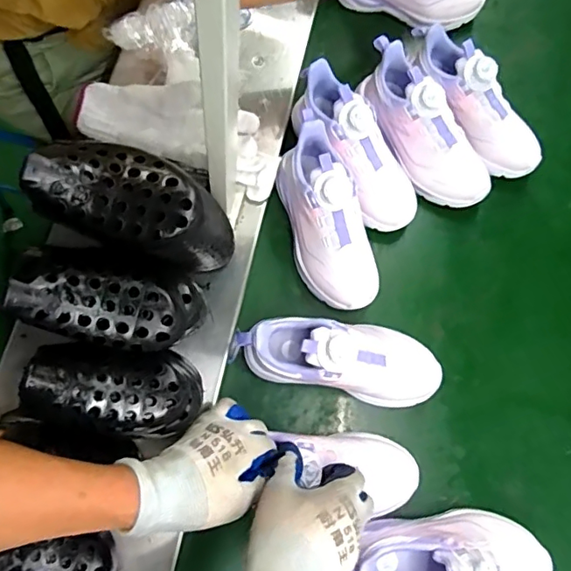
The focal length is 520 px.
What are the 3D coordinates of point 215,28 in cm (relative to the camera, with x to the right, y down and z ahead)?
(-4.9, -17.9, 36.1)

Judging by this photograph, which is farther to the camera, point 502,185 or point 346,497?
point 502,185

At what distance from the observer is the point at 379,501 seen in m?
0.55

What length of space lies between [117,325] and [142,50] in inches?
16.47

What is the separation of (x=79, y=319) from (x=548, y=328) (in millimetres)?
557

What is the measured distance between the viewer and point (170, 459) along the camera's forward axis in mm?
435

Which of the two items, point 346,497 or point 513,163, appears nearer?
point 346,497

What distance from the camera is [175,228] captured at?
431mm

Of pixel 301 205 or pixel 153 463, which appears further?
pixel 301 205

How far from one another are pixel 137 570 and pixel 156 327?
62.8cm

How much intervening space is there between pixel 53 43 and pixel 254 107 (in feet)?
1.10

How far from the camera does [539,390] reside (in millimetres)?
645

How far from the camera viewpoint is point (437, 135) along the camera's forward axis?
0.64 metres

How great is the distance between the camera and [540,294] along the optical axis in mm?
680

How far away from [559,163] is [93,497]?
710 mm

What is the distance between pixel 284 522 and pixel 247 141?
1.436ft

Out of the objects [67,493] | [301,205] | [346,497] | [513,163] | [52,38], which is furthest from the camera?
[52,38]

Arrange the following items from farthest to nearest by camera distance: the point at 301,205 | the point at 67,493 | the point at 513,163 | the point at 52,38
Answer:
the point at 52,38 → the point at 513,163 → the point at 301,205 → the point at 67,493

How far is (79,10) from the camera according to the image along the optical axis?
2.307 feet

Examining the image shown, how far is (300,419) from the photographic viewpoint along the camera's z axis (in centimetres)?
60.5

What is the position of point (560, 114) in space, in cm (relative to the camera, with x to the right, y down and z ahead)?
(39.3, -24.4, 75.6)

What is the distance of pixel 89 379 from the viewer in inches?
17.45

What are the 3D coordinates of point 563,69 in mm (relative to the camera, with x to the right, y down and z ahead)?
(410, -319, 778)
